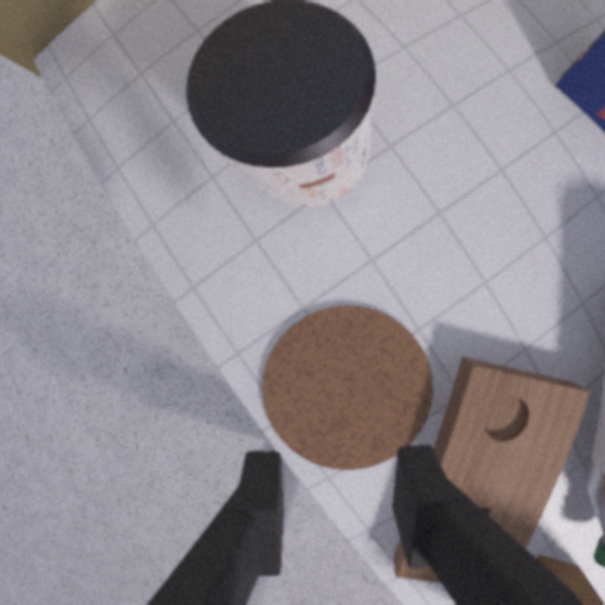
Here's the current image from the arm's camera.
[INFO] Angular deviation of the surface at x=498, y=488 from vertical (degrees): 90
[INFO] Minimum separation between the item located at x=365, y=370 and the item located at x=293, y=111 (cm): 5.9
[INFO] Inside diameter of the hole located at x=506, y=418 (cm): 2.9
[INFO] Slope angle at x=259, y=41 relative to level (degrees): 0
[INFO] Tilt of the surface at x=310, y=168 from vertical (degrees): 1
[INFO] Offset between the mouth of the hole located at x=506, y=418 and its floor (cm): 0.7
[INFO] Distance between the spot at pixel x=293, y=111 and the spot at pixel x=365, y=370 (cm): 16.0
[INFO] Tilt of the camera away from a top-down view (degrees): 8
